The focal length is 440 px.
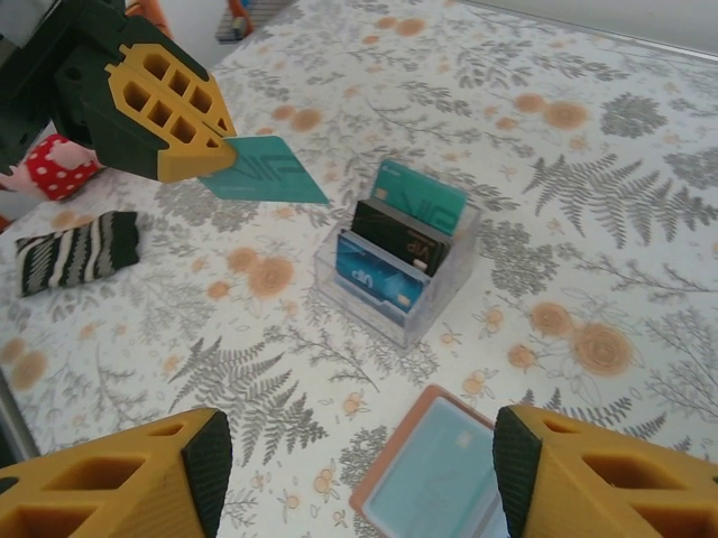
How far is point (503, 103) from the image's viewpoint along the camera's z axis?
48.1 cm

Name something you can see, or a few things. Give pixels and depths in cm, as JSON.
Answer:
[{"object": "teal card", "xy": [264, 174], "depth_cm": 23.7}, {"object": "card stand", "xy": [435, 300], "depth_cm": 35.2}]

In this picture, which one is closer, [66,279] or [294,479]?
[294,479]

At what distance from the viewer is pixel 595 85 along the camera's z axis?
462mm

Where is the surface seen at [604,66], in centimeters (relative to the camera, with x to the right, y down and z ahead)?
(26.3, -21.8, 47.3)

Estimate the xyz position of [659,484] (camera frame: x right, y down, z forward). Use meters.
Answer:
(0.044, 0.032, 0.065)

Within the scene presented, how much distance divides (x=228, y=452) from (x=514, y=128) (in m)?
0.450

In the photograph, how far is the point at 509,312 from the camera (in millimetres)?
358

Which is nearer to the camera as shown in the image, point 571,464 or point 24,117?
point 571,464

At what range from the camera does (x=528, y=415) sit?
0.084m

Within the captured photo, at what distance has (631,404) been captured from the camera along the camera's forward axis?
30.3 centimetres

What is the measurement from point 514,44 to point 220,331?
0.470 m

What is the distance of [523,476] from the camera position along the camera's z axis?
0.262 ft

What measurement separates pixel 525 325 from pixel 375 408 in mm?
135

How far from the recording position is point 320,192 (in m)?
0.236

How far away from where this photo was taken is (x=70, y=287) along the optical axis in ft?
1.615

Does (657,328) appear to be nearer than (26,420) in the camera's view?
Yes

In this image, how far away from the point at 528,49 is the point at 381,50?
7.30 inches
